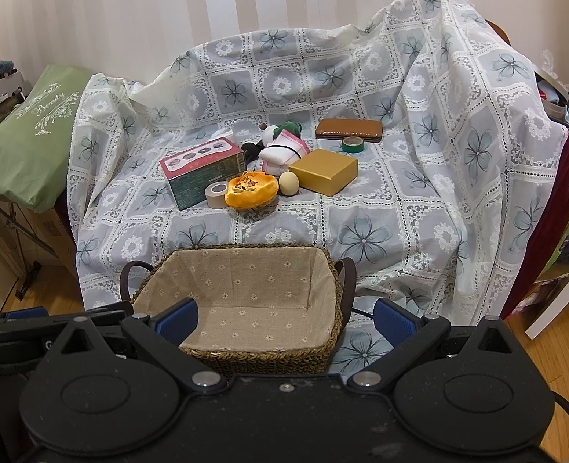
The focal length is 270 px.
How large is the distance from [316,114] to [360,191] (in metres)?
0.320

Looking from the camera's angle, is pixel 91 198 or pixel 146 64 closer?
pixel 91 198

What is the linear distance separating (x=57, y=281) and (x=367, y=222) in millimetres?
1604

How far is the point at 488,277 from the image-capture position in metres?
0.300

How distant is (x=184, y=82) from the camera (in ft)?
1.955

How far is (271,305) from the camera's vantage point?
39.0cm

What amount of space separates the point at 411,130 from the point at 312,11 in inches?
15.60

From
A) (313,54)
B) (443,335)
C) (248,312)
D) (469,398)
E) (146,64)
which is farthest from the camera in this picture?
(146,64)

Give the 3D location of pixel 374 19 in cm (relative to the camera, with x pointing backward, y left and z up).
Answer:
(-47.0, -20.3, 48.7)

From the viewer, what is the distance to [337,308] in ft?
0.858

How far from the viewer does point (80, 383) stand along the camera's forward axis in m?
0.043

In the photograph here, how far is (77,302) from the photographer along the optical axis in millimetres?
1015

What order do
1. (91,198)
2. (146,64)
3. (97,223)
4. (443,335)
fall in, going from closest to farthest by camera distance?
(443,335) → (97,223) → (91,198) → (146,64)

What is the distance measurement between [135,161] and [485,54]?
777 millimetres

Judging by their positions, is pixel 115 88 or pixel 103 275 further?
pixel 115 88

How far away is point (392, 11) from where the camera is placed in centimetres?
44.0

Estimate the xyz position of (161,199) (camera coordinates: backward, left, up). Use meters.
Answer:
(-0.461, 0.222, 0.057)

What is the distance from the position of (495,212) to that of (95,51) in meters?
1.032

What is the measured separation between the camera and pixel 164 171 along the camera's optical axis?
0.428m

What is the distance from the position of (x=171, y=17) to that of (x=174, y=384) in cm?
81.8

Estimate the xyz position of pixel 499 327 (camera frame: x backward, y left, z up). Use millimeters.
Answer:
(-68, -72, -32)

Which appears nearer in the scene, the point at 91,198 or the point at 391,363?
the point at 391,363

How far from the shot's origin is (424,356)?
0.066m
